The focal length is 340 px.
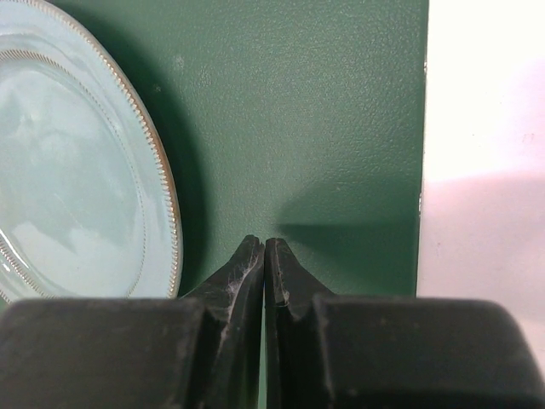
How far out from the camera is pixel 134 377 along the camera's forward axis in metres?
0.029

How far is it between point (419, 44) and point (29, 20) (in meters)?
0.188

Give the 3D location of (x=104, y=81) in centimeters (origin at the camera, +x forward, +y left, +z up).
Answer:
(15.8, 7.9, 5.8)

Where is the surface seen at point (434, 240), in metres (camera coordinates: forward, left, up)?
(0.138, -0.068, -0.016)

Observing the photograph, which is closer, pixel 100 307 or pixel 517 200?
pixel 100 307

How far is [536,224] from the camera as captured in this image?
0.400ft

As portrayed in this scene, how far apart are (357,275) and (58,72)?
19.1 cm

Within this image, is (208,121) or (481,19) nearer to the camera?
(481,19)

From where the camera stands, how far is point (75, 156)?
0.200 metres

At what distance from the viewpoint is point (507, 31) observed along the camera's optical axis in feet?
0.363

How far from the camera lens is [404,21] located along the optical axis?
12.1 cm

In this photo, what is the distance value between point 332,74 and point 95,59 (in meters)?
0.110

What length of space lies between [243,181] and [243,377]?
0.111m

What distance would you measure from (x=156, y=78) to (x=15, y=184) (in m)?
0.146

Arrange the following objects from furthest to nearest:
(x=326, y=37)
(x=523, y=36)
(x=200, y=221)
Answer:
(x=200, y=221) → (x=326, y=37) → (x=523, y=36)

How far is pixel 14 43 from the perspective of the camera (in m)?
0.186

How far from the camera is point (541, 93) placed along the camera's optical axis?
112 mm

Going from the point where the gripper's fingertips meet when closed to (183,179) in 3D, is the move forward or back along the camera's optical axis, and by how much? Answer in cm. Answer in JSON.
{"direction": "forward", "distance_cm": 2.9}

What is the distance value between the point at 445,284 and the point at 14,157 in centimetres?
26.9

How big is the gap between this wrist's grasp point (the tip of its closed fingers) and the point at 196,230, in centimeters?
5.2

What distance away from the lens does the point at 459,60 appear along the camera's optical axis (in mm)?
118

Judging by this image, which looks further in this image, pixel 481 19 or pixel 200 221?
pixel 200 221

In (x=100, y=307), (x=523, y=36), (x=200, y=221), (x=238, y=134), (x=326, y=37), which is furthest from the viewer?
(x=200, y=221)

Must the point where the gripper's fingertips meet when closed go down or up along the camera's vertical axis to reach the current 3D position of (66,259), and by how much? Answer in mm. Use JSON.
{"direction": "down", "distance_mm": 22}

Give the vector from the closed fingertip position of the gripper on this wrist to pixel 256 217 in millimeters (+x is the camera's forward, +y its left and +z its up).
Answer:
(18, 4, 11)

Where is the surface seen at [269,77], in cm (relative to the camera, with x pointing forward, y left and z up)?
(14.6, 0.0, 5.4)

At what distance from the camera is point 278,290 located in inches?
3.38
